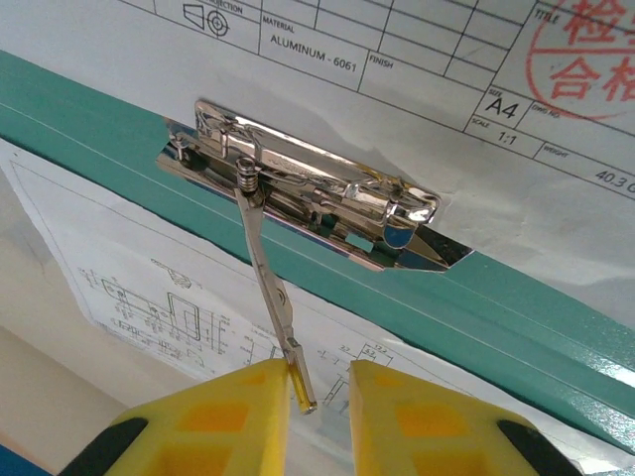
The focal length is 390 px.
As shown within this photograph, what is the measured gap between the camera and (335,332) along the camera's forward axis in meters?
0.168

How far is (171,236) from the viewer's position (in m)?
0.171

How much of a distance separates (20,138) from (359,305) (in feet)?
0.533

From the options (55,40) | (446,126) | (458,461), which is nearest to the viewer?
(458,461)

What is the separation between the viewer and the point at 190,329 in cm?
24.5

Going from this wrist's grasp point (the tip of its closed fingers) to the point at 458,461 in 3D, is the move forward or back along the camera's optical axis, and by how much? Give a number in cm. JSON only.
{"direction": "back", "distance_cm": 3.6}

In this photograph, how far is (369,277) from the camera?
0.131m

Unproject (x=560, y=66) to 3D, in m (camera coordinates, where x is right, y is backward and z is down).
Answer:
(0.043, -0.069, -0.030)

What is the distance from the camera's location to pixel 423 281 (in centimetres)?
12.1

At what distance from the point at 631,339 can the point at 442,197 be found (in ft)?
0.211

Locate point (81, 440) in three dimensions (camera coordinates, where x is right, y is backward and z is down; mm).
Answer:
(-392, -647, 340)

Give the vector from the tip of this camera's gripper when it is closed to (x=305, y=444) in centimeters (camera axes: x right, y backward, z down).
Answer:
(-1.0, -22.9, 13.9)

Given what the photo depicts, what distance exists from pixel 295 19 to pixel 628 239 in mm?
87

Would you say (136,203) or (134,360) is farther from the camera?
(134,360)

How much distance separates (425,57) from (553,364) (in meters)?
0.103

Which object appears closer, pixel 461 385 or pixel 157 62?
pixel 157 62

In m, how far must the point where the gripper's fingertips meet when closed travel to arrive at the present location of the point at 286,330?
0.016

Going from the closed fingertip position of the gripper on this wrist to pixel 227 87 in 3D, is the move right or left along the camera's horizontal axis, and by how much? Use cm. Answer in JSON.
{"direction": "left", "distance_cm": 2.5}

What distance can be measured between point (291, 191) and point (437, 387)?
2.65 inches

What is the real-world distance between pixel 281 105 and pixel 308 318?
99 mm

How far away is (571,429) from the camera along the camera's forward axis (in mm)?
143

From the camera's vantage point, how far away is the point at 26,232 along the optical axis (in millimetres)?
254

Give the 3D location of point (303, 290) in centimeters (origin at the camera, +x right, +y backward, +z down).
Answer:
(-0.5, -15.5, 2.1)

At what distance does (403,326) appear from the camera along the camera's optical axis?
143 mm

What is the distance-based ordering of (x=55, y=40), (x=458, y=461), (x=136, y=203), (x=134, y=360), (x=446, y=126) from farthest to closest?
(x=134, y=360)
(x=136, y=203)
(x=55, y=40)
(x=446, y=126)
(x=458, y=461)

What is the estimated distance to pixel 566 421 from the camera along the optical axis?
0.464ft

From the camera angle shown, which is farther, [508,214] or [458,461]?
[508,214]
